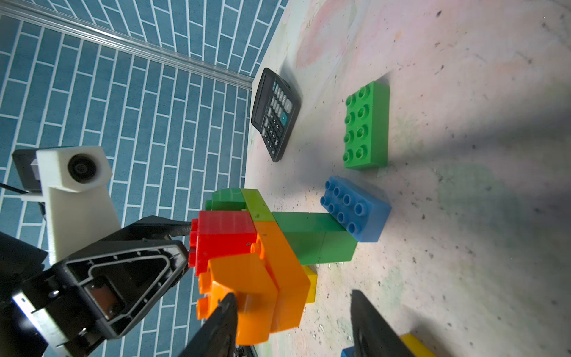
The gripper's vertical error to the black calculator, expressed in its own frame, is 47mm up.
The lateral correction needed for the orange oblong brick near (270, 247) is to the left.
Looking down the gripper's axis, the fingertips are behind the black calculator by 342mm.
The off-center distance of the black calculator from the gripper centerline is 25mm left.
